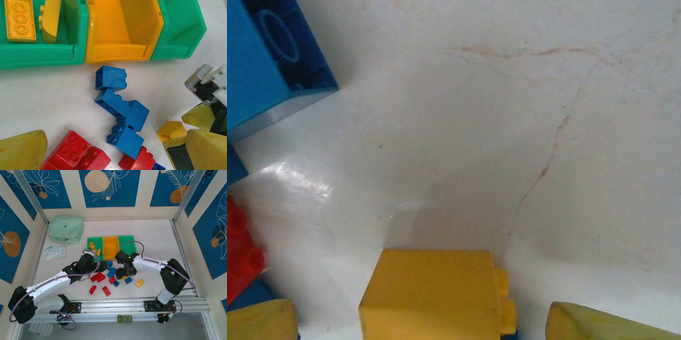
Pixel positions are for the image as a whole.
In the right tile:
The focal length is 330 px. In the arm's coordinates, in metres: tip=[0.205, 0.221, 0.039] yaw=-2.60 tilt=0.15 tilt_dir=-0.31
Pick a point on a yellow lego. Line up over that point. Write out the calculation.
Yellow lego: at (432, 321)
Spot straight below the gripper: (422, 317)
Error right in the picture ≈ 0.003 m
Error up in the picture ≈ 0.003 m
Picture right, in the arm's axes = (cos(yaw), sin(yaw)) = (cos(-2.60), sin(-2.60)) = (-0.857, -0.516)
Picture up, in the arm's axes = (-sin(yaw), cos(yaw)) = (0.516, -0.857)
Move = error right * picture right + error up * picture up = 0.003 * (-0.857, -0.516) + 0.003 * (0.516, -0.857) = (-0.001, -0.004) m
Goal = tip + move = (0.205, 0.221) + (-0.001, -0.004) = (0.204, 0.217) m
Length of the move = sqrt((-0.001)^2 + (-0.004)^2) = 0.004 m
Lined up already (within 0.02 m)? 0.004 < 0.02, so yes
